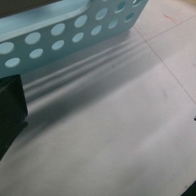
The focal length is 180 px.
What is the Euclidean distance between the point at (100,172) and the blue basket at (28,45)?
a. 45 mm b. 88 mm

b

From this vantage point, how far off is the point at (65,111)?
a. 123 mm b. 73 mm

a

What is the depth value of the blue basket at (28,45)?
a. 20 mm b. 45 mm c. 214 mm d. 98 mm

d

How far into the scene is the point at (109,59), counting from the camera?
a. 255 mm b. 46 mm c. 144 mm d. 81 mm

c

Depth check: which is nearer the camera, the point at (100,172) or the point at (110,31)?
a. the point at (100,172) b. the point at (110,31)

a

What's the camera's distance to the point at (64,93)?
a. 63 mm b. 127 mm

b

how far apart the point at (98,89) and the point at (51,91)
a. 17 mm b. 65 mm c. 34 mm d. 127 mm

c

